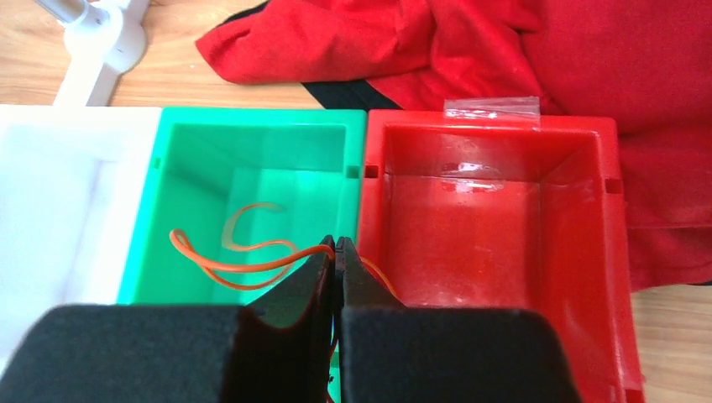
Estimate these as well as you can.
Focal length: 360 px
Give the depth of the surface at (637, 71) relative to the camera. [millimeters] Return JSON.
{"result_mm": 159}
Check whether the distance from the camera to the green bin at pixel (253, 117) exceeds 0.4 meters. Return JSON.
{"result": false}
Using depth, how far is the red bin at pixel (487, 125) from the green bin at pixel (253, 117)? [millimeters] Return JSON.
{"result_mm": 124}
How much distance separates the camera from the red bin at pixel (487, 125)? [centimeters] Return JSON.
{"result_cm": 17.9}
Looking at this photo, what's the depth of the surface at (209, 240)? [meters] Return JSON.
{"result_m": 0.252}
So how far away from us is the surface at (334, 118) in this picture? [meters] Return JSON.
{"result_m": 0.191}
